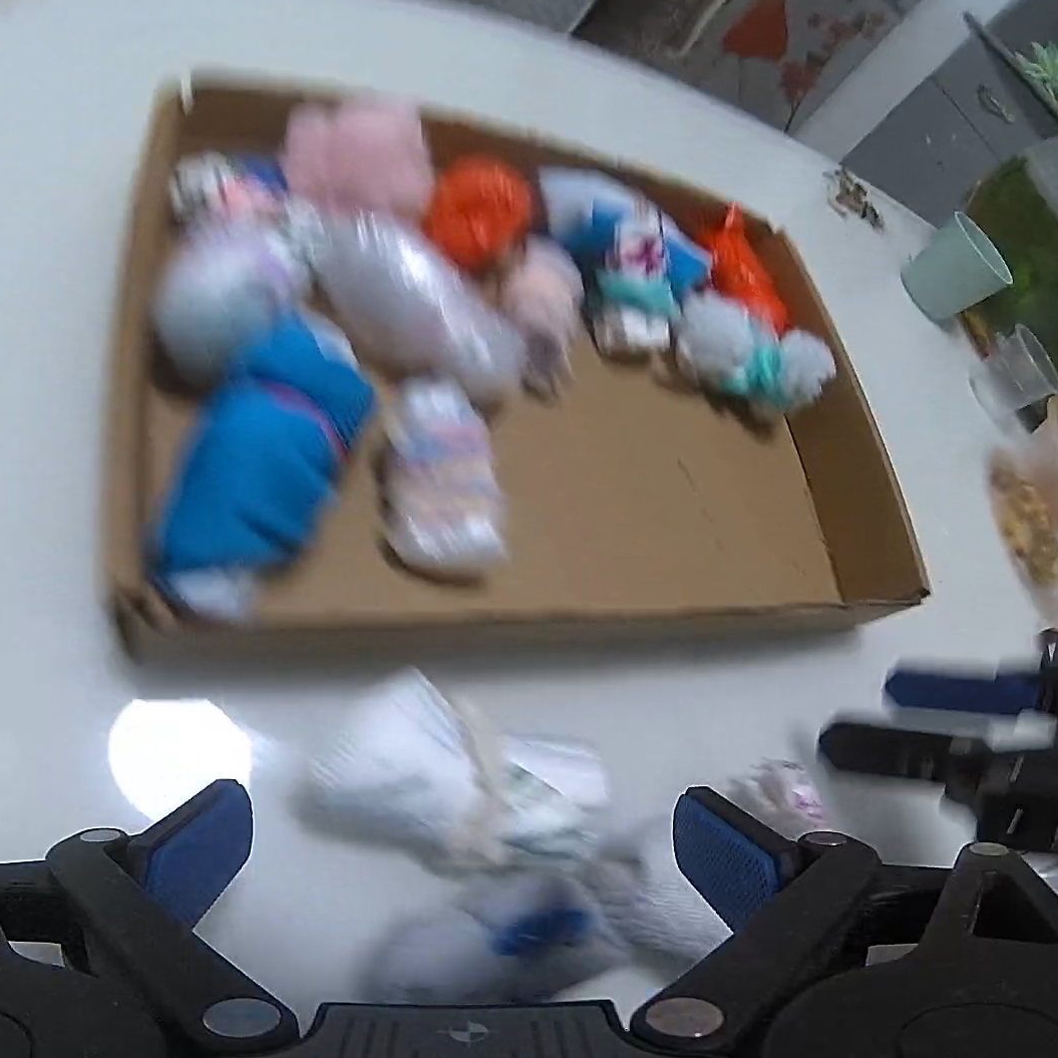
the mint cup is the destination; in depth from the camera, the blue roll at column 260, row 445 goes farther
The small pastel roll at column 439, row 475 is the target; the vertical direction the mint cup needs to travel in the image is down.
To place the mint cup at the blue roll at column 260, row 445, the robot would have to move it horizontally to the left in the image.
